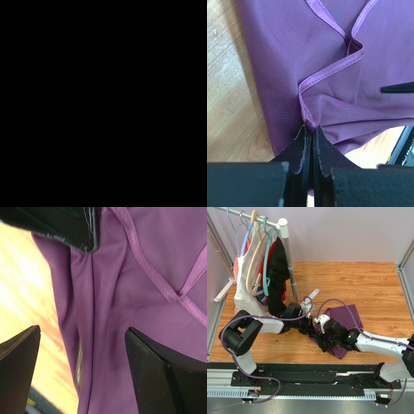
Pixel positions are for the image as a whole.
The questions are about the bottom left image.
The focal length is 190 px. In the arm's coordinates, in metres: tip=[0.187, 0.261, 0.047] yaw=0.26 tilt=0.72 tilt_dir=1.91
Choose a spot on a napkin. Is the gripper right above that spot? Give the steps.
Napkin: pixel (159, 271)
Going straight down, the gripper lands at: (84, 321)
Gap right in the image ≈ 0.069 m
Gap up in the image ≈ 0.047 m
Image right, in the arm's axes = (cos(yaw), sin(yaw)) = (cos(0.26), sin(0.26)) = (0.966, 0.257)
Image up, in the arm's axes = (-sin(yaw), cos(yaw)) = (-0.257, 0.966)
Move = gap right * image right + gap up * image up = 0.069 * (0.966, 0.257) + 0.047 * (-0.257, 0.966) = (0.055, 0.063) m
Target = tip + move = (0.187, 0.261) + (0.055, 0.063) = (0.242, 0.324) m
Distance to move = sqrt(0.055^2 + 0.063^2) = 0.084 m
Lined up (within 0.02 m)? 0.084 >= 0.02, so no
